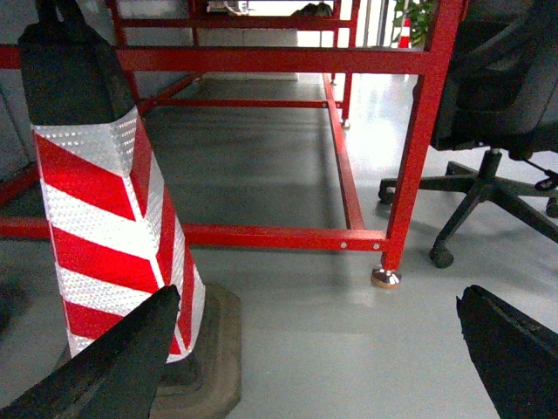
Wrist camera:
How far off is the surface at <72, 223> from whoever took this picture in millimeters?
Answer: 493
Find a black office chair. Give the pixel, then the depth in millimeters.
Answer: <497, 105>, 837 mm
